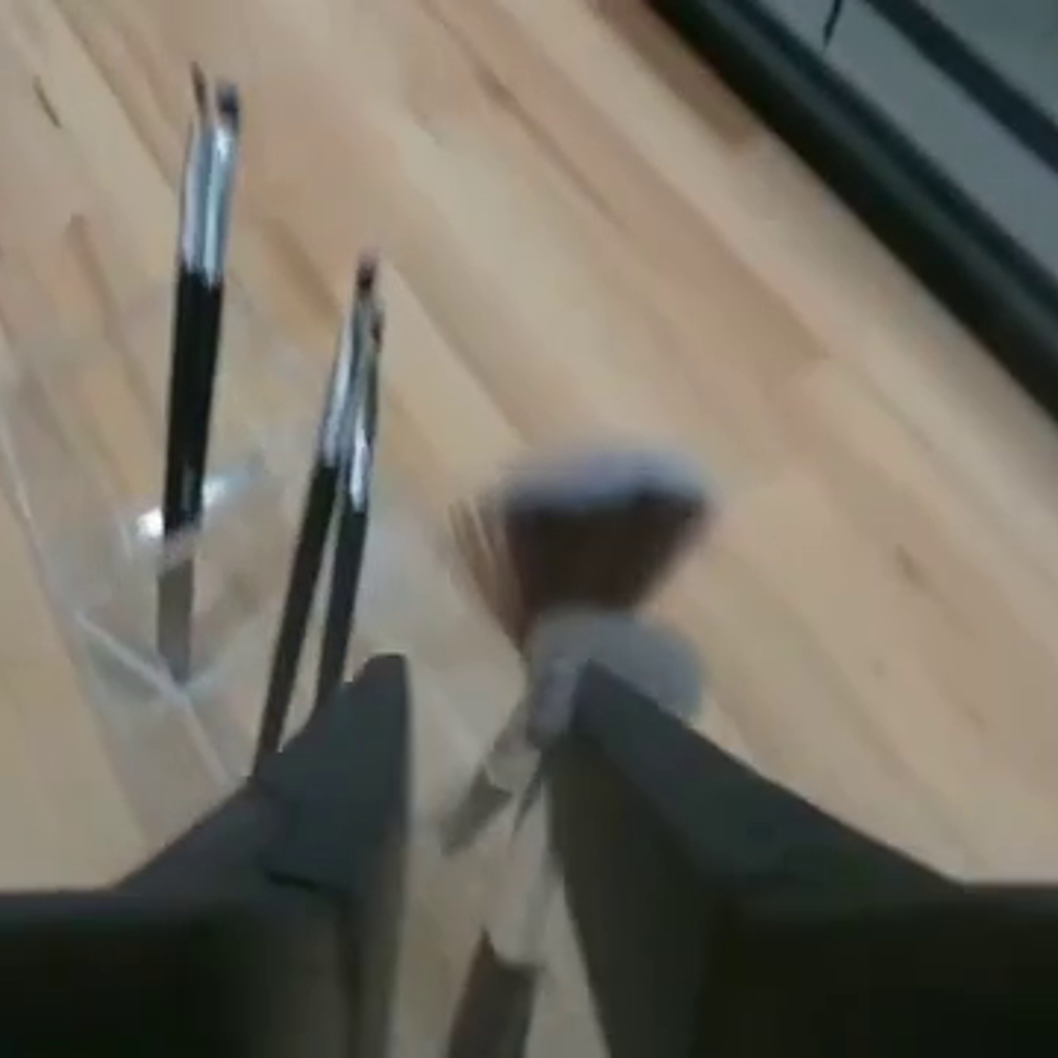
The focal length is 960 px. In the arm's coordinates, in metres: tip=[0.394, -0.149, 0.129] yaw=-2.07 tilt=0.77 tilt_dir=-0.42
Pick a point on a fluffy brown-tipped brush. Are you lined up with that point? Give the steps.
Fluffy brown-tipped brush: pixel (583, 536)
Spot straight below the gripper: (473, 836)
Error right in the image ≈ 0.015 m
Error up in the image ≈ 0.025 m
Image right, in the arm's axes = (cos(yaw), sin(yaw)) = (cos(-2.07), sin(-2.07)) = (-0.479, -0.878)
Image up, in the arm's axes = (-sin(yaw), cos(yaw)) = (0.878, -0.479)
Move = error right × image right + error up × image up = 0.015 × (-0.479, -0.878) + 0.025 × (0.878, -0.479) = (0.015, -0.025) m
Goal = tip + move = (0.394, -0.149) + (0.015, -0.025) = (0.409, -0.174) m
Length of the move = √(0.015² + (-0.025)²) = 0.029 m
Lined up (within 0.02 m)? 0.029 ≥ 0.02, so no
